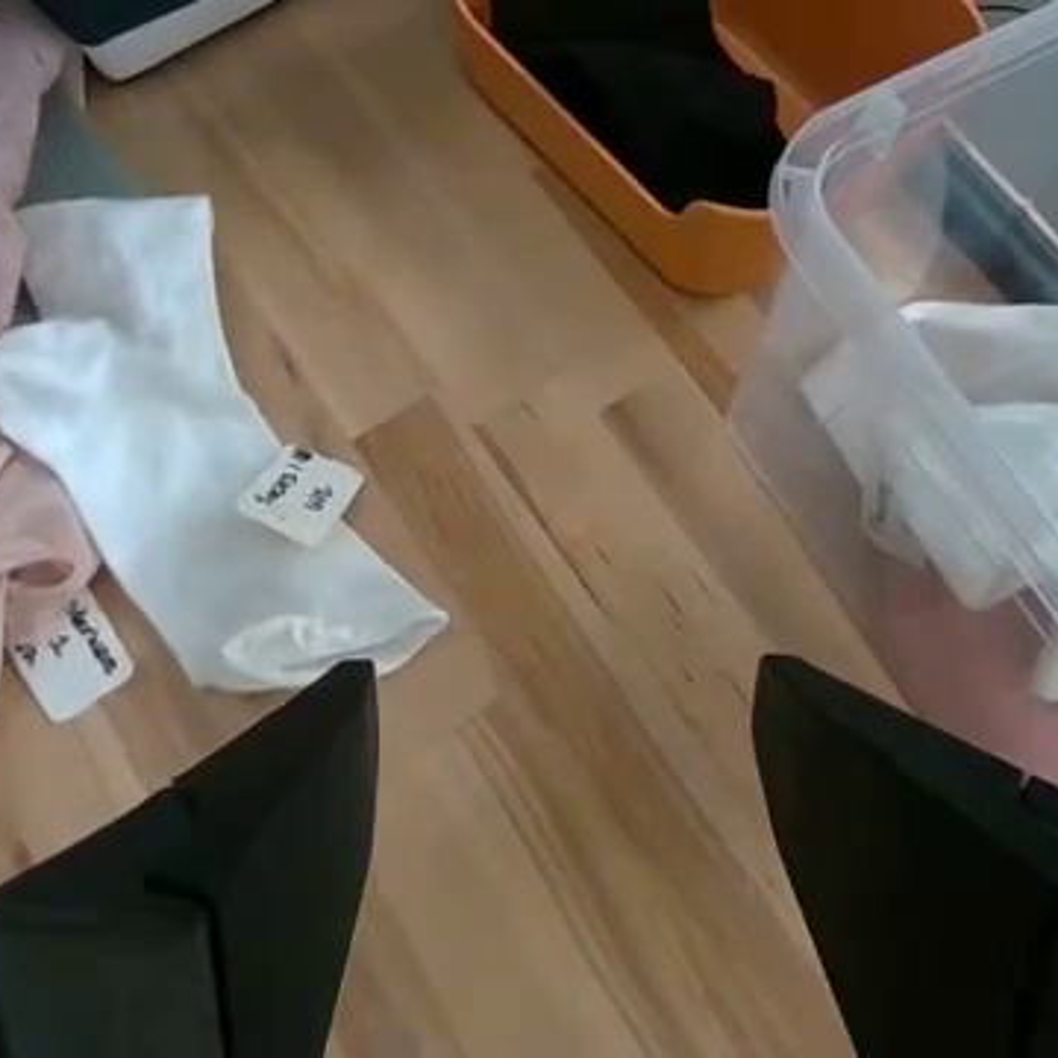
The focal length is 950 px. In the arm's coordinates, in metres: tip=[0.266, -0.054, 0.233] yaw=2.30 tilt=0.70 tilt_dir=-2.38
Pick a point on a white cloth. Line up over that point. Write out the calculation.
White cloth: at (166, 427)
Spot straight below the gripper: (539, 812)
Error right in the picture ≈ -0.142 m
Error up in the picture ≈ 0.140 m
Picture right, in the arm's axes = (cos(yaw), sin(yaw)) = (cos(2.30), sin(2.30)) = (-0.666, 0.746)
Picture up, in the arm's axes = (-sin(yaw), cos(yaw)) = (-0.746, -0.666)
Move = error right × picture right + error up × picture up = -0.142 × (-0.666, 0.746) + 0.140 × (-0.746, -0.666) = (-0.010, -0.199) m
Target = tip + move = (0.266, -0.054) + (-0.010, -0.199) = (0.256, -0.253) m
Distance to move = √((-0.010)² + (-0.199)²) = 0.199 m
Already lined up (within 0.02 m)? 0.199 ≥ 0.02, so no
